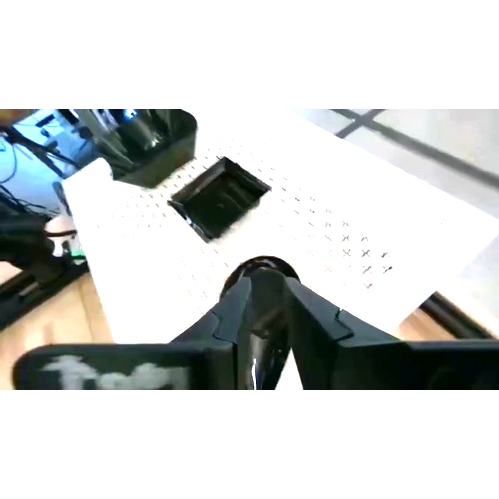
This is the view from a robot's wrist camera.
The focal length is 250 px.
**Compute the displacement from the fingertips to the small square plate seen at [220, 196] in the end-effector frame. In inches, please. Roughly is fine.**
1in left, 1in up, 4in forward

